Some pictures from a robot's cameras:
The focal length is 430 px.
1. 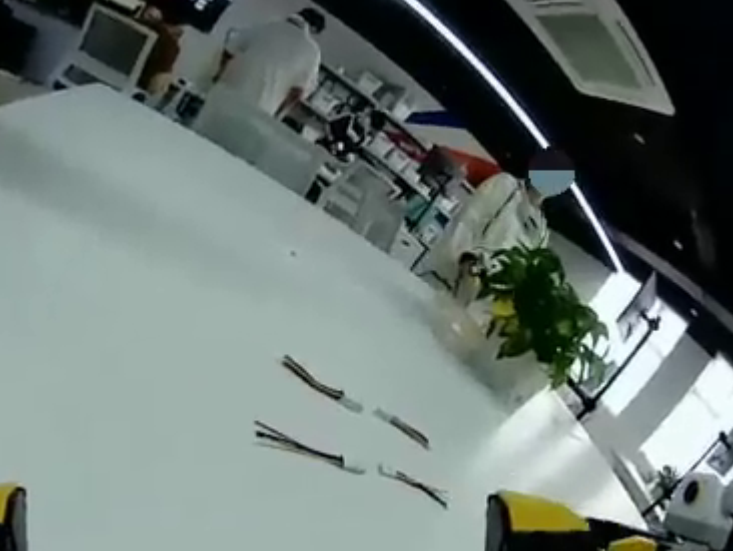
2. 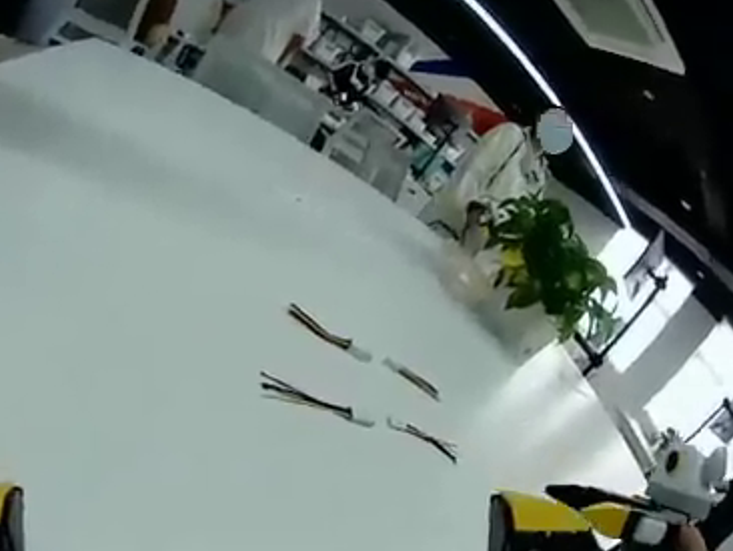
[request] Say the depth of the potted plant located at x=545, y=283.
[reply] 0.861 m
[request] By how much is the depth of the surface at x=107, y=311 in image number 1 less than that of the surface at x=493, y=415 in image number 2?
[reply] 0.278 m
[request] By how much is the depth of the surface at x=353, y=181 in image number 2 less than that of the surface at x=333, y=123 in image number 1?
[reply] 3.338 m
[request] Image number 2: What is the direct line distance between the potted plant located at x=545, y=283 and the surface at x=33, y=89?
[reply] 0.964 m
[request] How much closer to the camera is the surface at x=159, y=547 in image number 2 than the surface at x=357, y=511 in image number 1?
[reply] 0.136 m
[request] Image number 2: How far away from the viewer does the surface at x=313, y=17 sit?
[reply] 2.290 m
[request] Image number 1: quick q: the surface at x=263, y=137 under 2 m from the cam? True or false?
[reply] true
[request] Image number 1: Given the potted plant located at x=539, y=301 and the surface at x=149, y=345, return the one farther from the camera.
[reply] the potted plant located at x=539, y=301
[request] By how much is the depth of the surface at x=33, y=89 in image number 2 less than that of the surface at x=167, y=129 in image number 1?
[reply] 0.520 m
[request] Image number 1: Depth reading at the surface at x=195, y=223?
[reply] 0.501 m
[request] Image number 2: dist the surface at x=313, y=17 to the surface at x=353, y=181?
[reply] 1.728 m
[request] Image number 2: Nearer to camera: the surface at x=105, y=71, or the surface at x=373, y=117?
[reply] the surface at x=105, y=71
